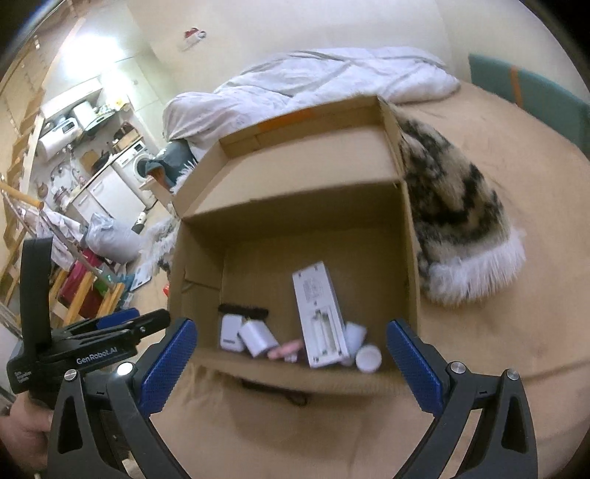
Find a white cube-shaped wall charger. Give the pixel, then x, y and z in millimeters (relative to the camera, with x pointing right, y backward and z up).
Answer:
(256, 337), at (-46, -264, -101)

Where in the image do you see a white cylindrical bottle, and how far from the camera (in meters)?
(356, 335), 0.234 meters

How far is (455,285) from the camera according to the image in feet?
0.669

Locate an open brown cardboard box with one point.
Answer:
[405,258]

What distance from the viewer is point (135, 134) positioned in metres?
2.205

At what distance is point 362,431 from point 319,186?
262mm

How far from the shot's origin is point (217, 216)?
0.273 m

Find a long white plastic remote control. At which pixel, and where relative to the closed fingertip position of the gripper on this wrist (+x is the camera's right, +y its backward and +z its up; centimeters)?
(320, 316), offset (2.9, -11.6, -3.1)

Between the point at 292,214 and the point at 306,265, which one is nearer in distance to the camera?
the point at 292,214

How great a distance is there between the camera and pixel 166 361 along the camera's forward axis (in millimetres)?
73

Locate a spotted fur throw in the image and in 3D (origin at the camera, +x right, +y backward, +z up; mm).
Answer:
[453, 206], at (202, -230, 63)

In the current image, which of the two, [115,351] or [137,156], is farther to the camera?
[137,156]

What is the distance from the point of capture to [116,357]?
0.115 m

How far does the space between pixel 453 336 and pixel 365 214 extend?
18.3 centimetres

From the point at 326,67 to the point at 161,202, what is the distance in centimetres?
115.0

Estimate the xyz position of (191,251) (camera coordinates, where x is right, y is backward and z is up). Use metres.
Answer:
(-0.145, -0.302, 0.006)

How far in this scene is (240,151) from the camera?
1.233 ft

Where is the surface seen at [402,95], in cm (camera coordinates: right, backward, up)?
(45.0, -68.5, 66.0)

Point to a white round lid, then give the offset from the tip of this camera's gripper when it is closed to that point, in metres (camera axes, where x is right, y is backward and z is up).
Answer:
(368, 359), offset (0.074, -0.073, -0.068)

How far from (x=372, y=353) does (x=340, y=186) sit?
0.545 feet

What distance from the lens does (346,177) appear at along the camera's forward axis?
0.206m

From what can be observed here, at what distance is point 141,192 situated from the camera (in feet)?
7.675

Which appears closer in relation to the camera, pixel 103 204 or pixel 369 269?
pixel 369 269
